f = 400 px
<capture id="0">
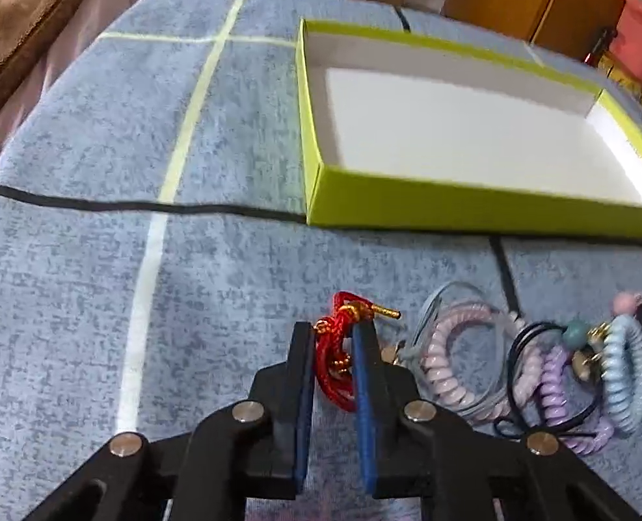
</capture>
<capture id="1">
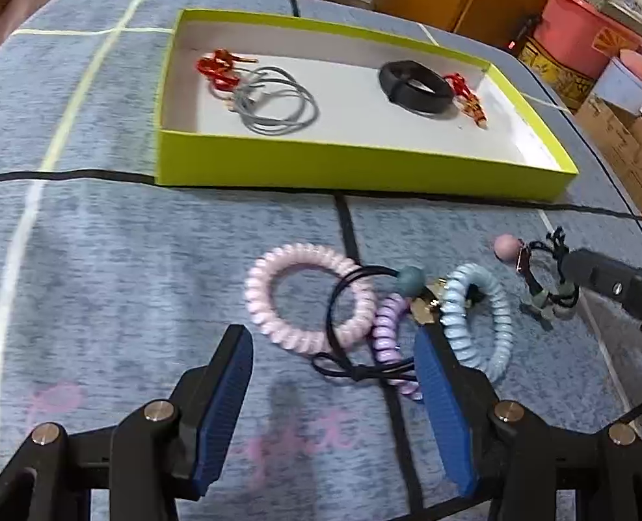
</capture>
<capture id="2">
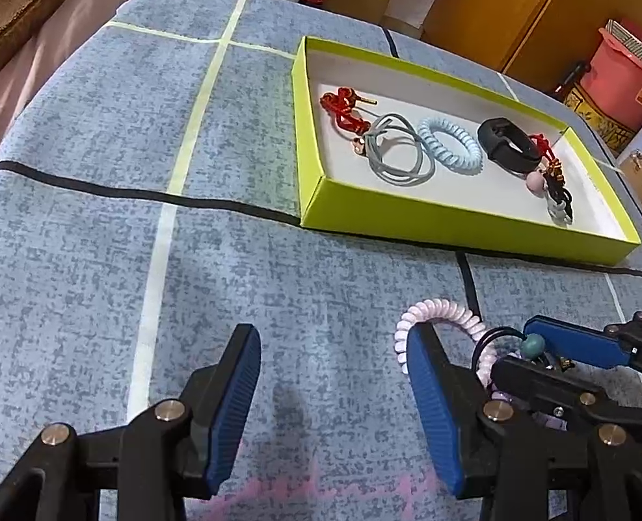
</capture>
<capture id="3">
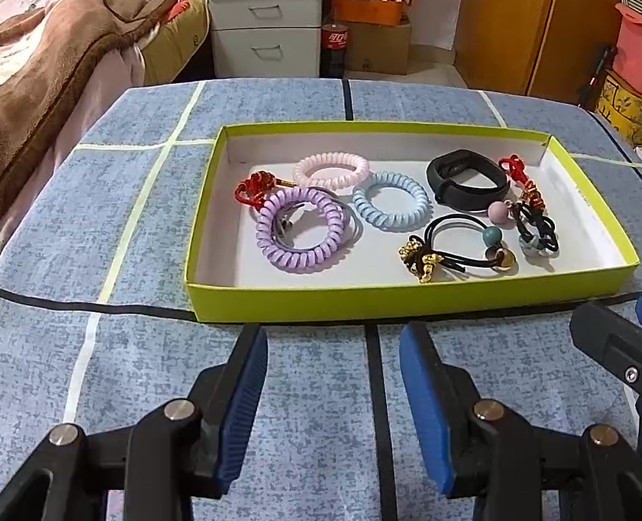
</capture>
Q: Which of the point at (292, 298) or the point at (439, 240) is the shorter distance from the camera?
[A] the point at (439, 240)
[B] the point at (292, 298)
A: B
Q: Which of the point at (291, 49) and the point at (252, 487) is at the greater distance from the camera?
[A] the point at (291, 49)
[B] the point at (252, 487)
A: A
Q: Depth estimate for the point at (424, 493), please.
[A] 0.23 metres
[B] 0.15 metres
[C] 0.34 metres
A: B
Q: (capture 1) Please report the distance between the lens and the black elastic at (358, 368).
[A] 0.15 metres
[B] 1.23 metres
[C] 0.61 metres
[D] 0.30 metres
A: A
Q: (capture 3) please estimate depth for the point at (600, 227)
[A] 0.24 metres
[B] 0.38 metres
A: A
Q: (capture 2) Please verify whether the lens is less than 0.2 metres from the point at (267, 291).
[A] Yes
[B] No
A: A
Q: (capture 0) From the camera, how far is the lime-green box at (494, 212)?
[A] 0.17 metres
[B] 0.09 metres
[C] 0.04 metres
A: A
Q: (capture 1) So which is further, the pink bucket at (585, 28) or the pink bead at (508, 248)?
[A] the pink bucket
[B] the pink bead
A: A
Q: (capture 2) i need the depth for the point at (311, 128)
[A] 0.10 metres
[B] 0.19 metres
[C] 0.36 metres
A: B
